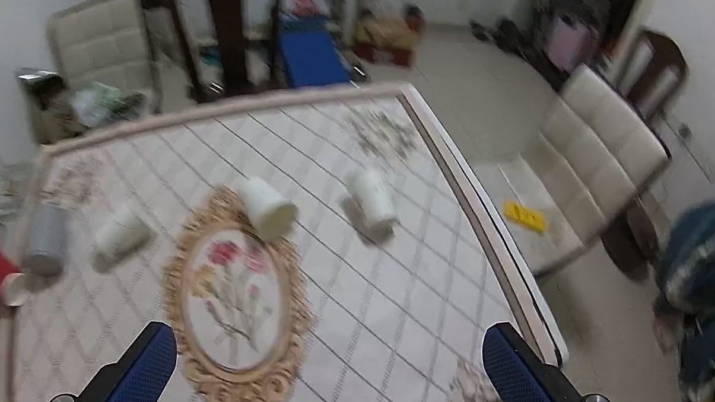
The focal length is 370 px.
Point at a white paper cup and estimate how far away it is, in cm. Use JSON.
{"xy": [271, 211], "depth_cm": 52.4}
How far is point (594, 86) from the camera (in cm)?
82.4
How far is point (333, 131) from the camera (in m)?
0.73
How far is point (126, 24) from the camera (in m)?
1.11
